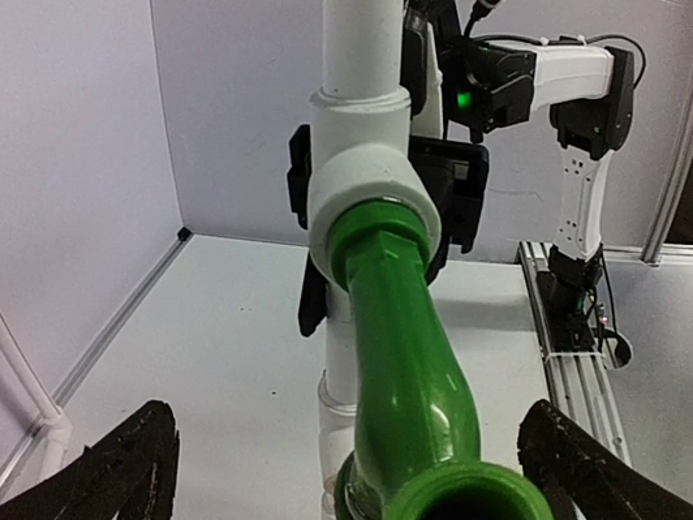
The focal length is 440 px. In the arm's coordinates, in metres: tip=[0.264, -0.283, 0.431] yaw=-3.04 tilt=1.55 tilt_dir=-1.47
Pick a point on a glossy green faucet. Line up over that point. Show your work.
Glossy green faucet: pixel (408, 361)
Spot straight below the gripper: (353, 425)
Error right in the image ≈ 0.010 m
Error up in the image ≈ -0.008 m (measured parallel to the ground, though from here the point appears above the landing spot)
Image right, in the arm's axes = (cos(yaw), sin(yaw)) = (cos(-3.04), sin(-3.04)) = (-0.995, -0.101)
Image up, in the arm's axes = (-sin(yaw), cos(yaw)) = (0.101, -0.995)
Move = error right × image right + error up × image up = 0.010 × (-0.995, -0.101) + (-0.008) × (0.101, -0.995) = (-0.011, 0.007) m
Goal = tip + move = (0.264, -0.283) + (-0.011, 0.007) = (0.253, -0.276) m
Distance to move = √((-0.011)² + 0.007²) = 0.013 m
Lined up before moving (within 0.02 m)? 0.013 < 0.02, so yes
